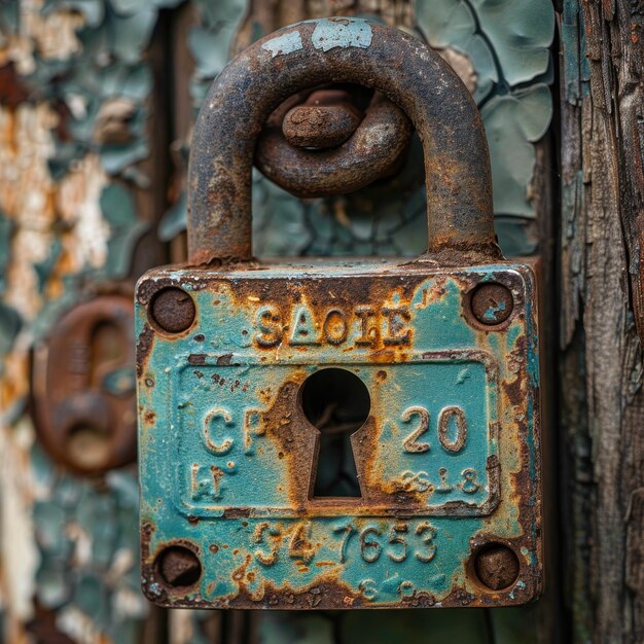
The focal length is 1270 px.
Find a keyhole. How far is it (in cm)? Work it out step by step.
Position in the image: (335, 427)
Endpoints: (334, 368), (336, 496)
Apparent span = sqrt((336 - 334)^2 + (496 - 368)^2) = 128 px
Real span ≈ 2.5 cm
Depth = focal length * real span / apparent span = 1270 * 2.5 / 128 = 24.8 cm
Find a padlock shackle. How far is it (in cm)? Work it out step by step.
Position in the image: (340, 65)
Endpoints: (194, 133), (481, 130)
Apparent span = sqrt((481 - 194)^2 + (133 - 130)^2) = 287 px
Real span ≈ 5.0 cm
Depth = focal length * real span / apparent span = 1270 * 5.0 / 287 = 22.1 cm
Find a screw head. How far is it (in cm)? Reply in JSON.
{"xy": [497, 567], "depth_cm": 22.0}
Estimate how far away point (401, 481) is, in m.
0.221
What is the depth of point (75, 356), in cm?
26.6
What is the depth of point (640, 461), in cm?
23.8
